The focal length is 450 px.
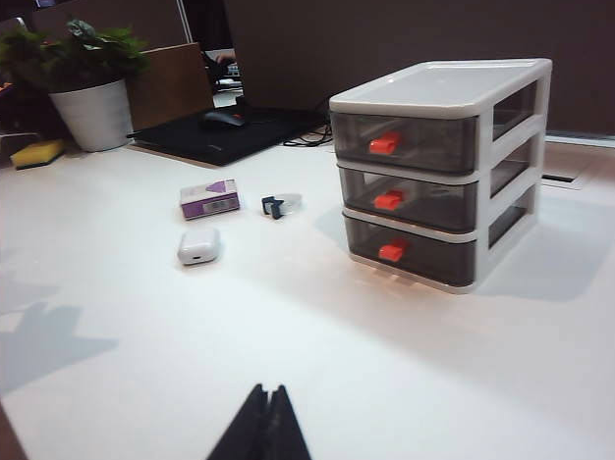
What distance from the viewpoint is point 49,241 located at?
0.578 metres

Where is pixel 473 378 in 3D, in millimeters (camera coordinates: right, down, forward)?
(107, 96, 289)

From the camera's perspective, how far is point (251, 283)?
16.77 inches

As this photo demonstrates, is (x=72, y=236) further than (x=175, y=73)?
No

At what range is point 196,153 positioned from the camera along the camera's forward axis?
795mm

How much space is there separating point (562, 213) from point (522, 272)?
0.412ft

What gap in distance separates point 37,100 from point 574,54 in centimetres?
101.9

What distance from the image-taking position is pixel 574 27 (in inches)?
21.53

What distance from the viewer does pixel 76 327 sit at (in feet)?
1.321

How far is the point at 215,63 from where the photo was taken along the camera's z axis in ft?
4.699

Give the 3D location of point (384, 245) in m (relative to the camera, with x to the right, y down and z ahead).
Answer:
(0.070, 0.014, 0.403)

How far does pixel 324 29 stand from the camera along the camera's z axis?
814mm

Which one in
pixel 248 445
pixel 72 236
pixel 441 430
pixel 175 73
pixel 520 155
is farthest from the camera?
pixel 175 73

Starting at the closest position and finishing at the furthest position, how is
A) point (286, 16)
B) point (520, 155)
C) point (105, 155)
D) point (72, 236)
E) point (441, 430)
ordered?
point (441, 430), point (520, 155), point (72, 236), point (286, 16), point (105, 155)

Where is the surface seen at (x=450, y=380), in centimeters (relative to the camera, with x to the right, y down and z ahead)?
(9.3, 9.7, 29.0)

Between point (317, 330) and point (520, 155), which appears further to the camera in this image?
point (520, 155)

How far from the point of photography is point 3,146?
95.0 centimetres

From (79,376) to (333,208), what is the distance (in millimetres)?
325

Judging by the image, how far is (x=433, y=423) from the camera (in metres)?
0.262

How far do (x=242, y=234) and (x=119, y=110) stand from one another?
0.612 metres

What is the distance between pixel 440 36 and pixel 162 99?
26.41 inches

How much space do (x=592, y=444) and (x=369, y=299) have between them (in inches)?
7.17

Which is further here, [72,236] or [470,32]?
[470,32]
